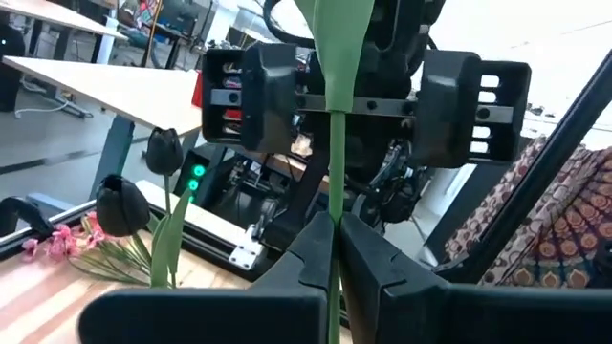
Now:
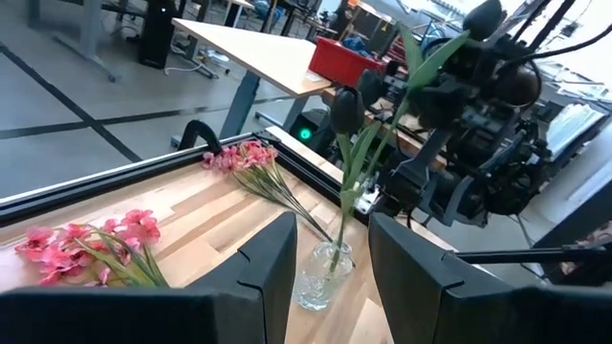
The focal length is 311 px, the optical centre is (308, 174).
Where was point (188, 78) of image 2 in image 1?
[53, 120]
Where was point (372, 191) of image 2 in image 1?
[257, 239]
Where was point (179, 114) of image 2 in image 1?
[44, 163]
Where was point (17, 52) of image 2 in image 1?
out of view
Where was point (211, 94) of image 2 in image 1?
[86, 135]
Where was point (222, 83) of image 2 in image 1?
[98, 122]
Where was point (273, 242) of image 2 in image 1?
on the gripper
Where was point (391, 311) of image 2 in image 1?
on the gripper
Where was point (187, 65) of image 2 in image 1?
[49, 104]
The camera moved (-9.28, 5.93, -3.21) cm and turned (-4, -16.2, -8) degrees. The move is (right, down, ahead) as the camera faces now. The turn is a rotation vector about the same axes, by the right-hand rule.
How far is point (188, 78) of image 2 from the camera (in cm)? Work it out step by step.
In image 1: (53, 120)
Lens distortion: small
Without the rotation = (53, 120) rotated by (4, 16.2, 8) degrees = (181, 83)
Parallax in x = 181 - 188 = -7 px, too small to triangulate
Depth ≈ 340.8 cm
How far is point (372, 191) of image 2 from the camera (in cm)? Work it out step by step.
In image 1: (257, 239)
Lens distortion: small
Without the rotation = (257, 239) rotated by (4, 16.2, 8) degrees = (339, 215)
Parallax in x = 339 - 372 = -33 px
Pixels from centre = 339 - 308 = 31 px
Depth = (focal length * move right - pixels from centre * move ahead) / parallax = (311 * (-9.28) - 31 * (-3.21)) / (-33) = (-2886.08 - (-99.51)) / (-33) = -2786.57 / (-33) = 84.4 cm
